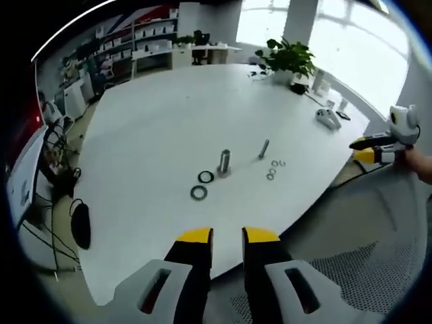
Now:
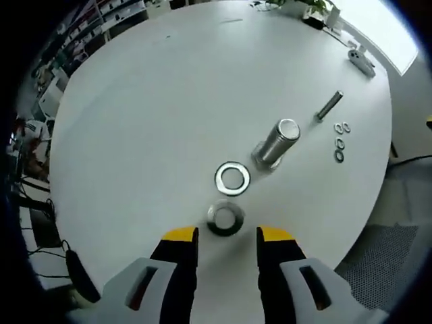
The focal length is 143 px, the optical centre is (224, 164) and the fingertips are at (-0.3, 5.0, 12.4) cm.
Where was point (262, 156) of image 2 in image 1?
[221, 169]
